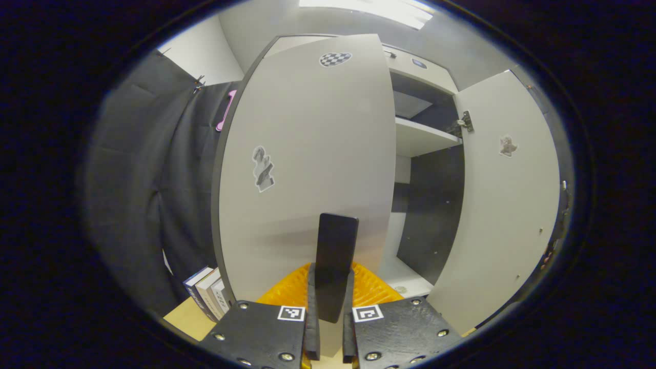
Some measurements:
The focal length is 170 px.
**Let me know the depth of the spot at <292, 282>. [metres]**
0.096 m

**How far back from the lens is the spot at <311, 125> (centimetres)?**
16.3 cm

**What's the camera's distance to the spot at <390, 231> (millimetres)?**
456 mm

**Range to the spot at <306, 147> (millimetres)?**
161 mm

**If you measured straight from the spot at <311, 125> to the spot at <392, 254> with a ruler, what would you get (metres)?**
0.492 m

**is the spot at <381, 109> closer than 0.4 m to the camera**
Yes

